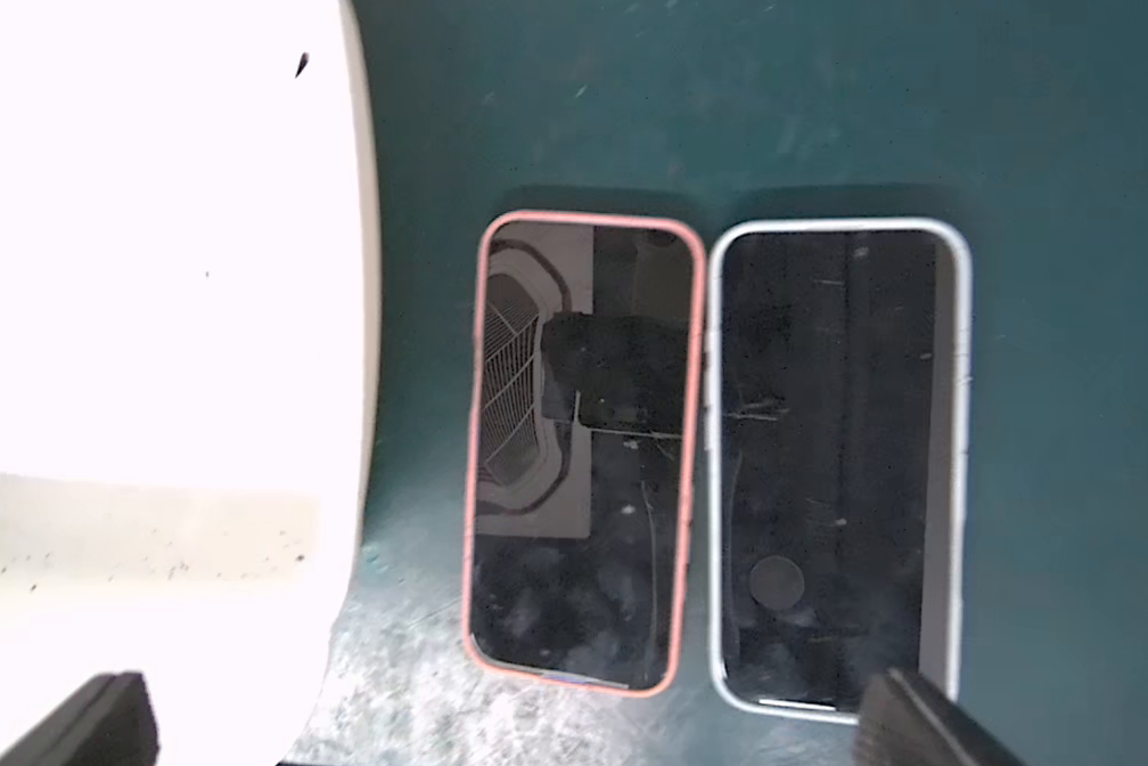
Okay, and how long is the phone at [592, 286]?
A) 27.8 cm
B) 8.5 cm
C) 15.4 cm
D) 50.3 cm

C)

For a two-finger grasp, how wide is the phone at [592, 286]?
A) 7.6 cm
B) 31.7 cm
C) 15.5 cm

A)

